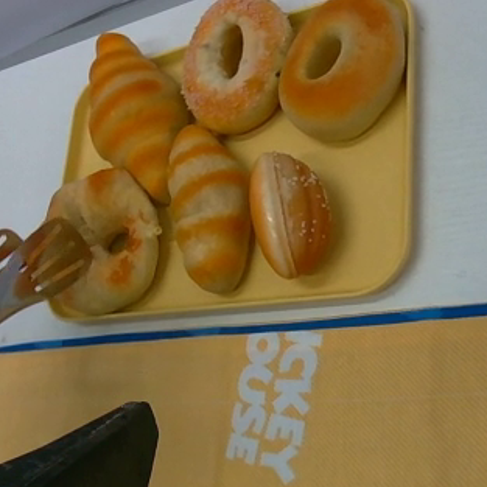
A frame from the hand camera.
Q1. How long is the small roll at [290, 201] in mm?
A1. 75 mm

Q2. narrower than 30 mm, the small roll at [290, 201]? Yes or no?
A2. no

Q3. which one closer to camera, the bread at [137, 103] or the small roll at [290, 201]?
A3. the small roll

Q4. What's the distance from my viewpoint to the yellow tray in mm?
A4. 397 mm

